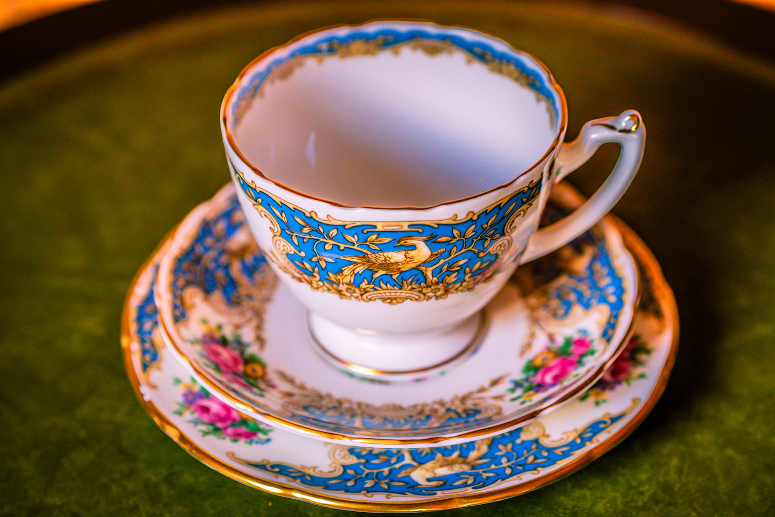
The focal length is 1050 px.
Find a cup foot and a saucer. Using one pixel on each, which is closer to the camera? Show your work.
Cup foot: at (395, 348), depth ≈ 30.0 cm
Saucer: at (405, 466), depth ≈ 27.0 cm
Comparison: 27.0 < 30.0
Closer to the camera: saucer
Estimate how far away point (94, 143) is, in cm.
38.2
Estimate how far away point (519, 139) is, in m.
0.31
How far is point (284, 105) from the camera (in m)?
0.31
